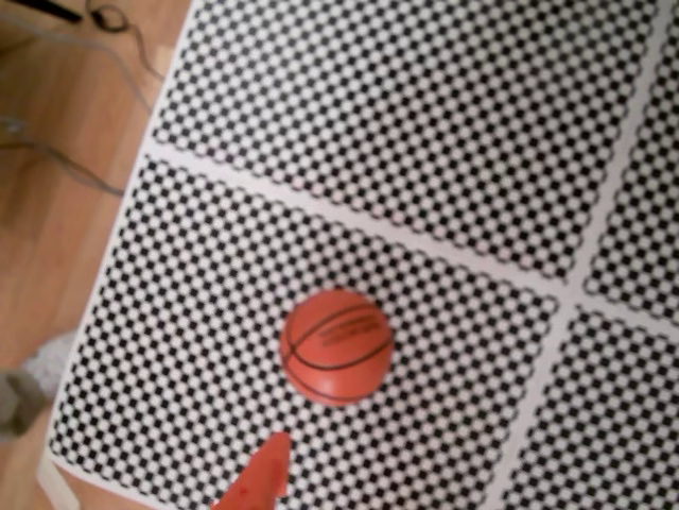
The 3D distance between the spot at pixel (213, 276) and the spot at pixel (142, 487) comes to one hundred thirty-eight millimetres.
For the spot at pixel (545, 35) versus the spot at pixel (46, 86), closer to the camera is the spot at pixel (545, 35).
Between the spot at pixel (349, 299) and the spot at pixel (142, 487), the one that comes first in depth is the spot at pixel (349, 299).
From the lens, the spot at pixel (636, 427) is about two hundred sixteen millimetres away.
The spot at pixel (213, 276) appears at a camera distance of two hundred twenty-four millimetres.
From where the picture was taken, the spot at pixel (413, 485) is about two hundred nineteen millimetres away.
